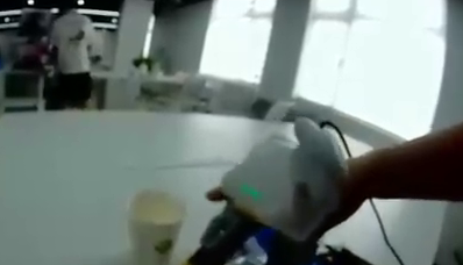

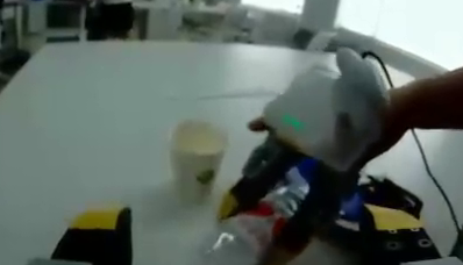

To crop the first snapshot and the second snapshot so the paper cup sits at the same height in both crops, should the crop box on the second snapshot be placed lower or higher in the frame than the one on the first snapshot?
Higher.
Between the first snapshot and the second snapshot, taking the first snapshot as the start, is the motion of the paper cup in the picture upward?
Yes.
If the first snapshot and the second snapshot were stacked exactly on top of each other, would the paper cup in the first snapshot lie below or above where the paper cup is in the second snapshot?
Below.
